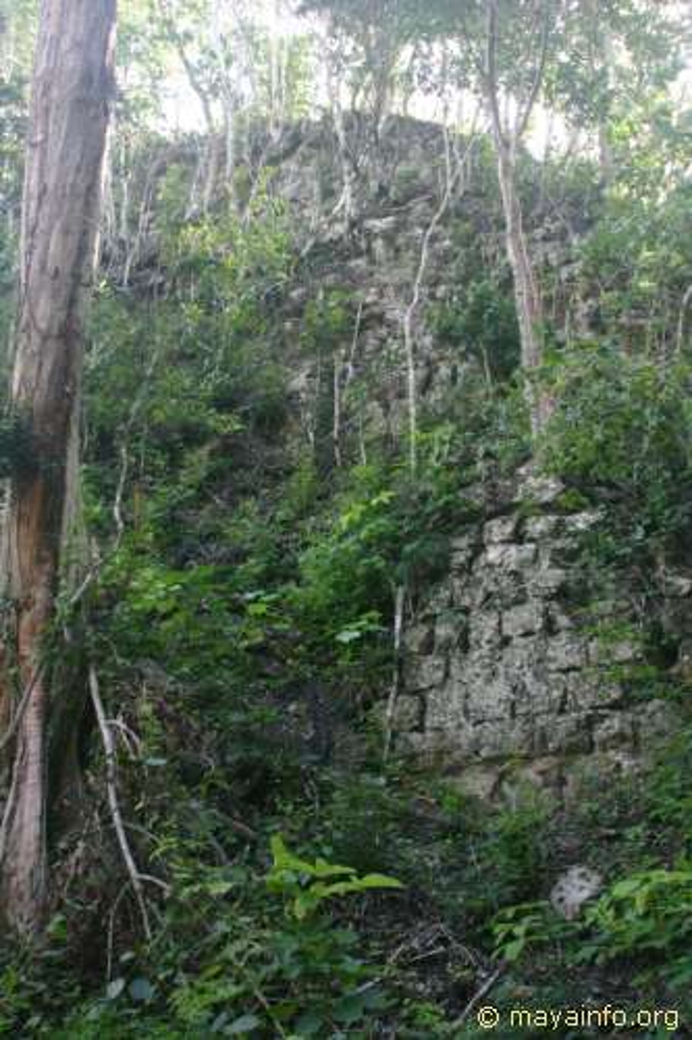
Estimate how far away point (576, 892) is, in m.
5.762
